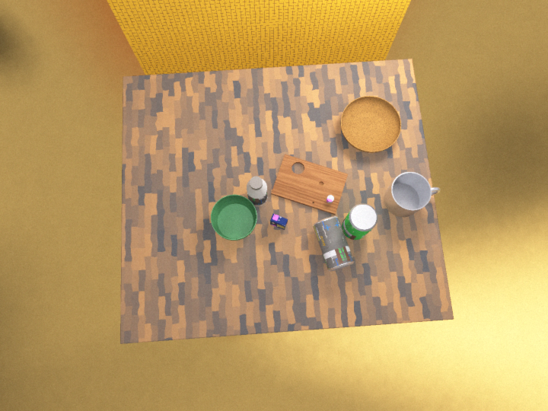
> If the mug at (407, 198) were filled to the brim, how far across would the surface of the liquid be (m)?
0.09
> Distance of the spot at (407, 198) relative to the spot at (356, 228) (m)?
0.22
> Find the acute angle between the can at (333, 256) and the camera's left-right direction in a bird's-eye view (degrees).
72
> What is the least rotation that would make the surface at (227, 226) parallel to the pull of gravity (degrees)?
90
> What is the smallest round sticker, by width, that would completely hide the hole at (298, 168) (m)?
0.03
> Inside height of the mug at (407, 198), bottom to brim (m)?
0.08
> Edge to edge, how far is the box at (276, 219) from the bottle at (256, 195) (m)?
0.04
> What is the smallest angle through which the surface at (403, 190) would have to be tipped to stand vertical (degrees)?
90
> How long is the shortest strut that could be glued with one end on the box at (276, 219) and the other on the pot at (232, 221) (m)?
0.03
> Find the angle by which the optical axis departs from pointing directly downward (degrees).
14
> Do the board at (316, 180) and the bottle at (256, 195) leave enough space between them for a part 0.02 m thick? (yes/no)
no
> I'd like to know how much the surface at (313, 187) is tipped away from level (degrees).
0
